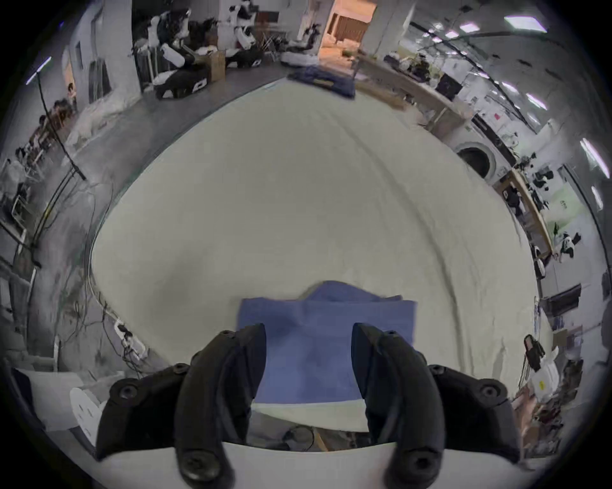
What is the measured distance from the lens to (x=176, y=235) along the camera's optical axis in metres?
0.243

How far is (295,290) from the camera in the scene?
24.5 centimetres

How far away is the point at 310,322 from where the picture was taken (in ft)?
0.696

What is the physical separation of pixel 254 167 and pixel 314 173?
0.388ft

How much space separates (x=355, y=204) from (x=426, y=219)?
18.8cm

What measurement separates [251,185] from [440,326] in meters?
0.434

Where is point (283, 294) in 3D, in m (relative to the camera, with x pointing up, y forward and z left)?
(-0.067, 0.239, 0.030)

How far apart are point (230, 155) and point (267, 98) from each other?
349 millimetres

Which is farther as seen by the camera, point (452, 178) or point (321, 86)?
point (321, 86)

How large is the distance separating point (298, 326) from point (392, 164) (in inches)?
17.94

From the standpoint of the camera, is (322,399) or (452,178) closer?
(322,399)

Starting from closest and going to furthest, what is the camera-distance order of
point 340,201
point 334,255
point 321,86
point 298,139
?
point 334,255
point 340,201
point 298,139
point 321,86

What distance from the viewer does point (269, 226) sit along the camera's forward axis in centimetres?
27.8

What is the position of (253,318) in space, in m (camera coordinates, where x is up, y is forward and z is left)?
(-0.089, 0.201, 0.064)

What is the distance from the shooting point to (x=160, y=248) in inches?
9.00

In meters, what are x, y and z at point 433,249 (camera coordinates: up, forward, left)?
(-0.010, 0.324, -0.268)

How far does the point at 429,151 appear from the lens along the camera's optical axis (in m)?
0.558

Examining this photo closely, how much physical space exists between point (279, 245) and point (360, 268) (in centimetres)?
13.0

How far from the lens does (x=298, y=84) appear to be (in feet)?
1.953

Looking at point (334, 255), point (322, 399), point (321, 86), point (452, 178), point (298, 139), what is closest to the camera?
point (322, 399)

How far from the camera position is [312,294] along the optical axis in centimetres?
23.7

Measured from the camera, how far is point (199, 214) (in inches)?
10.42

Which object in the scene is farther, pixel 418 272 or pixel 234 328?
pixel 418 272
